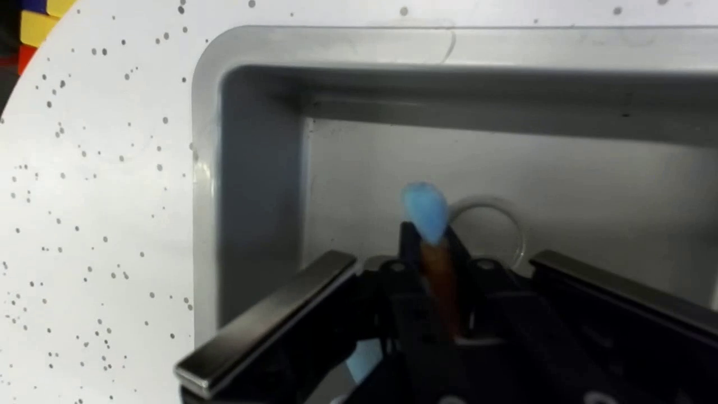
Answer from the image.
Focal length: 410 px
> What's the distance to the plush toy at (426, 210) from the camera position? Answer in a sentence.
It's 6.3 inches away.
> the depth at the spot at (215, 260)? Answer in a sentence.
It's about 7.6 inches away.
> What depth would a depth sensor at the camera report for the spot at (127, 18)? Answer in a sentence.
The camera is 7.2 inches from the spot at (127, 18).
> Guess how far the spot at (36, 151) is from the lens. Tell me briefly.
Looks like 8.5 inches.
